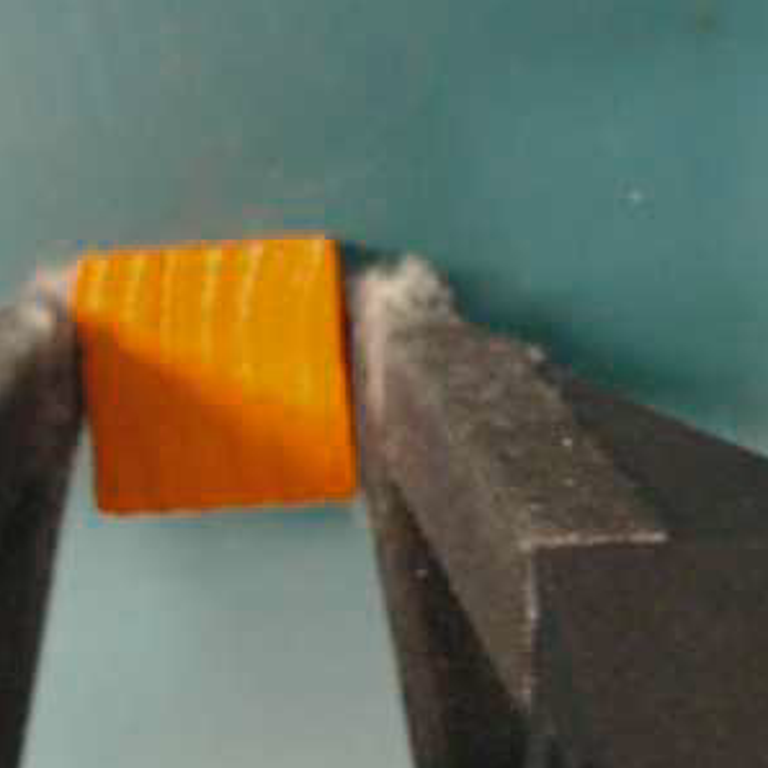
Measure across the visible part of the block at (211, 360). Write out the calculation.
True span ≈ 2.7 cm
Opposite edges: (202, 242), (223, 509)
Span in the image = √((223 − 202)² + (509 − 242)²) = 268 px
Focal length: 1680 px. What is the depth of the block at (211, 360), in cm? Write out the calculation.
Distance = focal length × true span ÷ span in the image = 1680 × 2.7 ÷ 268 = 16.9 cm
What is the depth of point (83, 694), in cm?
17.6
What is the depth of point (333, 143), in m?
0.174
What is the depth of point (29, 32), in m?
0.175
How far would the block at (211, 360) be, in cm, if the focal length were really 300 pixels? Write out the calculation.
Distance = focal length × true span ÷ span in the image = 300 × 2.7 ÷ 268 = 3.0 cm
